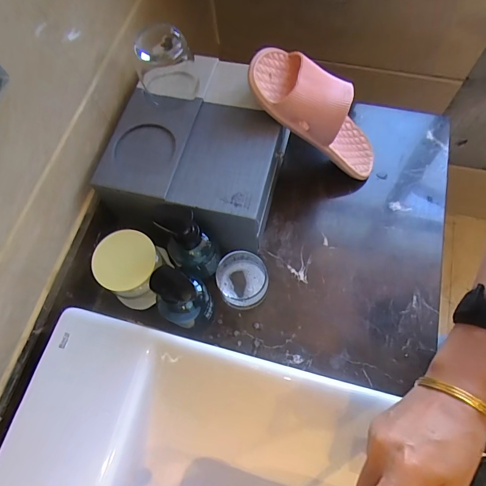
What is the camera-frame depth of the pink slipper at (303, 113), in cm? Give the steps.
Edge pixels: (250, 61), (373, 153)
Real size across the line of sight ~ 22.4 cm
Apparent size = sqrt((373 - 250)**2 + (153 - 61)**2) = 154 px
Focal length ~ 350 px
Depth = focal length * real size / apparent size = 350 * 22.4 / 154 = 50.9 cm
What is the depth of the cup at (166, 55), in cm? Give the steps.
Edge pixels: (145, 29), (158, 105)
Real size across the line of sight ~ 10.7 cm
Apparent size = sqrt((158 - 145)**2 + (105 - 29)**2) = 77 px
Depth = focal length * real size / apparent size = 350 * 10.7 / 77 = 48.6 cm
